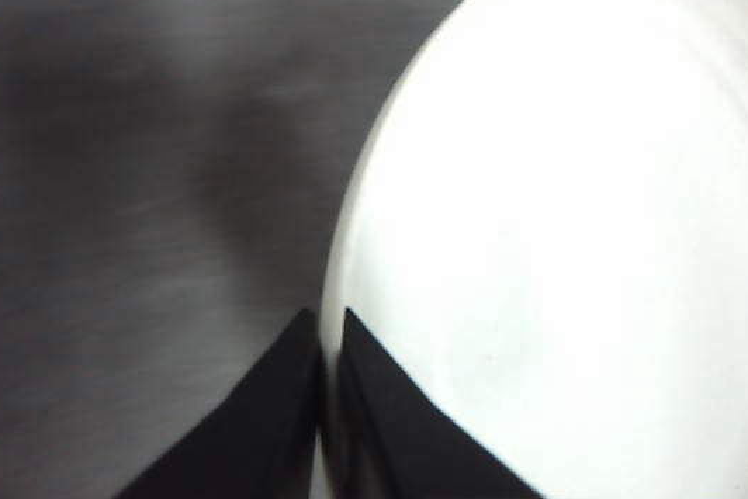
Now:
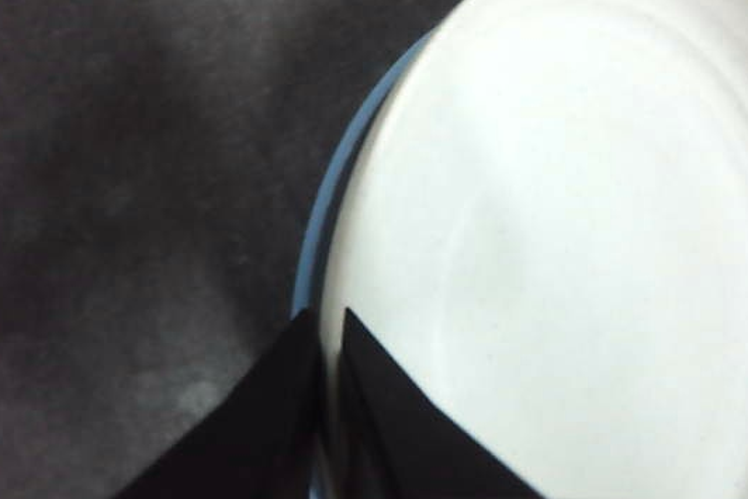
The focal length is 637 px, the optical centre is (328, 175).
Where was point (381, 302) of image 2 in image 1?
moved
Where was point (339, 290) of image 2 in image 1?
moved
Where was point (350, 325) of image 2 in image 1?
on the gripper
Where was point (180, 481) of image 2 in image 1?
on the gripper
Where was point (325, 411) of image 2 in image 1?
on the gripper
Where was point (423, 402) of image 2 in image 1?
on the gripper
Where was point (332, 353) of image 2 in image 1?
on the gripper
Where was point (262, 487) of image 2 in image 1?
on the gripper
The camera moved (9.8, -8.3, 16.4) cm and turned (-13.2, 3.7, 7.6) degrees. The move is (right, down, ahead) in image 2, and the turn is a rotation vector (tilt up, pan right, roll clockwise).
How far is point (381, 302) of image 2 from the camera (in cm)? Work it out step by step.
Match in image 1: it moved, so can't triangulate
Depth by eye ≈ 12.9 cm
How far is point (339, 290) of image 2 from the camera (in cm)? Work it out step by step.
Match in image 1: it moved, so can't triangulate
Depth by eye ≈ 10.8 cm
